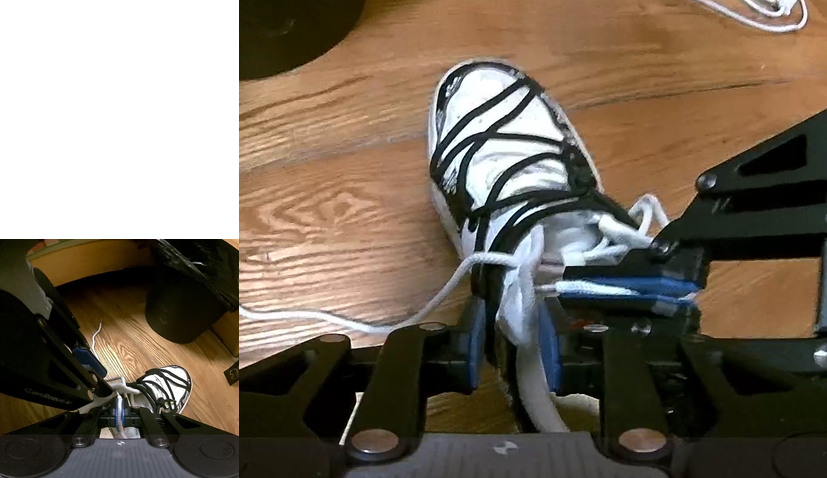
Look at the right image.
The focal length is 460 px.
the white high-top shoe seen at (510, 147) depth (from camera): 241mm
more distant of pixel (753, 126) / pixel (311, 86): Pixel (753, 126)
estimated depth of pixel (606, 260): 210mm
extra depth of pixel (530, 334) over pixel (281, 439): 119mm
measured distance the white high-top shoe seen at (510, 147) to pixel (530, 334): 109mm
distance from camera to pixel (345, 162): 284mm
